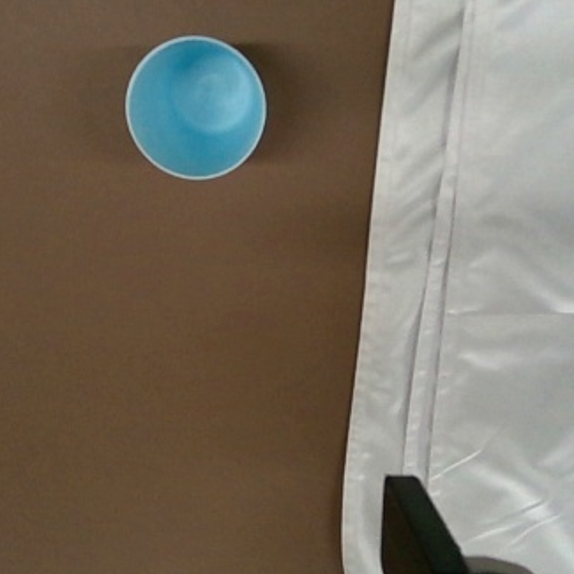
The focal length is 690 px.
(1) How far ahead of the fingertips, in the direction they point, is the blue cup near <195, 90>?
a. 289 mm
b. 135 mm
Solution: a
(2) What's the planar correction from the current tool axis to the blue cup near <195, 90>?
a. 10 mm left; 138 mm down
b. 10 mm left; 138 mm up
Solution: b
